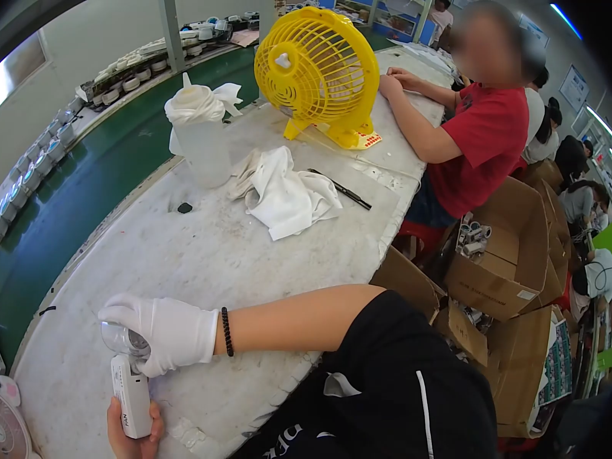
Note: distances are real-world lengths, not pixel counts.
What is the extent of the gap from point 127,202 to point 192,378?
334 mm

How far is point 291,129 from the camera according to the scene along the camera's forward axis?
44.4 cm

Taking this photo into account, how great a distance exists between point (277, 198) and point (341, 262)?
13.4cm

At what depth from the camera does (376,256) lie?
347 mm

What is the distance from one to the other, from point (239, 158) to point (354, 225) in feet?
0.78

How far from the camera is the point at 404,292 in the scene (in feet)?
2.70

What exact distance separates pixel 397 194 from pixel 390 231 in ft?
0.29

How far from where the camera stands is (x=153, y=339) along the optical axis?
18.1 centimetres

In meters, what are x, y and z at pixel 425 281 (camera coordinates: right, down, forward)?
(0.428, 0.177, 0.742)

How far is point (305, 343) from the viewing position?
0.23 metres

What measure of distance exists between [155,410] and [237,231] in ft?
0.93

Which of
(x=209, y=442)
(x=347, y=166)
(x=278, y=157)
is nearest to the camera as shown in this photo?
(x=209, y=442)

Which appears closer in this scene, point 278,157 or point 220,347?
point 220,347

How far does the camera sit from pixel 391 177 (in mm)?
447

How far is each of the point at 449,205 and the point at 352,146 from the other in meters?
0.47

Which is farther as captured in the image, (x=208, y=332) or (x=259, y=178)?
(x=259, y=178)

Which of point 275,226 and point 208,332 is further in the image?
point 275,226

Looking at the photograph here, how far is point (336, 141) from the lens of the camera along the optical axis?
1.551 ft

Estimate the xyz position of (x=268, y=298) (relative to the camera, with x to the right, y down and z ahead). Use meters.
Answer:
(-0.050, 0.092, 0.303)

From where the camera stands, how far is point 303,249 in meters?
0.34

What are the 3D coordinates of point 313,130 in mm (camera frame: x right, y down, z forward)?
(21, -221, 489)

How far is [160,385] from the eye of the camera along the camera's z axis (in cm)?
21.8

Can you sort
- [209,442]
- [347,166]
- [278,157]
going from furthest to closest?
[347,166] > [278,157] > [209,442]
